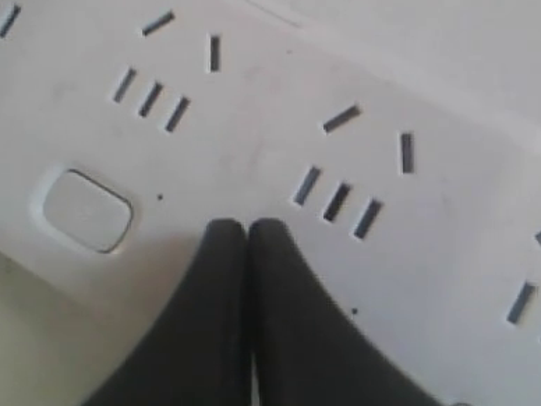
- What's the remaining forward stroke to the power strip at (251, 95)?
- 1.4cm along the approach axis.
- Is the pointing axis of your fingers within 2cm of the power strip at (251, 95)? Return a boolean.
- false
